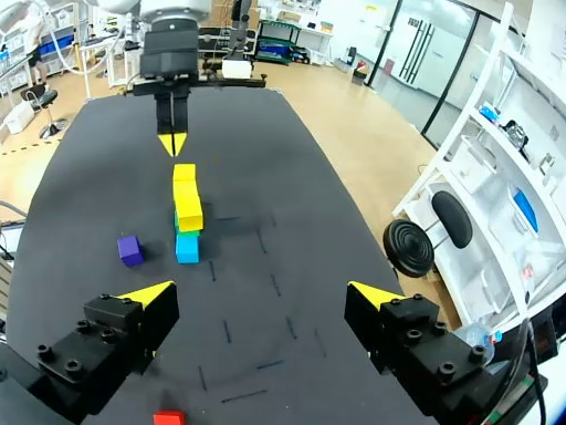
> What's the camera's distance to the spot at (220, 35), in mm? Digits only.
2626
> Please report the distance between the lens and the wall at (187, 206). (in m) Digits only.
0.264
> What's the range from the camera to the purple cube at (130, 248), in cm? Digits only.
26.7
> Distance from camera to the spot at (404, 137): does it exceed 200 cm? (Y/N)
Y
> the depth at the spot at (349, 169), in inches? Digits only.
72.8
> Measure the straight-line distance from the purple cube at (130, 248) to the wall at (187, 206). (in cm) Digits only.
10.8
